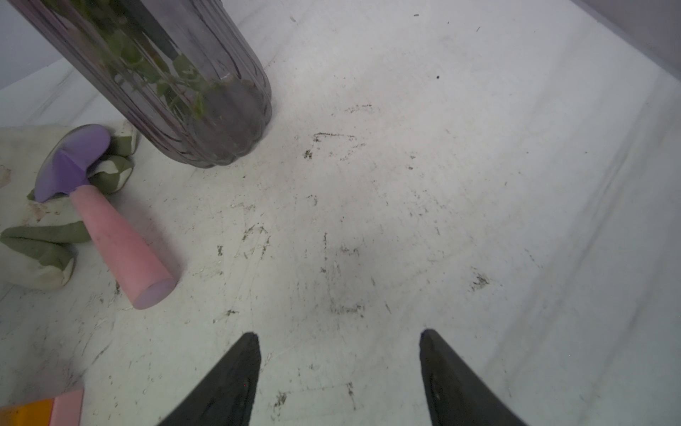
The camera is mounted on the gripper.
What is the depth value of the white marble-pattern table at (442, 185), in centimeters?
16.9 cm

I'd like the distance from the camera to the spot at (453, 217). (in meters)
0.161 m

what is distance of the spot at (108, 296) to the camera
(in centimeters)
18.1 cm

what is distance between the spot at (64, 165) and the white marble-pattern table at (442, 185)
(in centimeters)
29.8 cm

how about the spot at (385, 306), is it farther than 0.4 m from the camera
no

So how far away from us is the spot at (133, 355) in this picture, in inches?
6.4 in

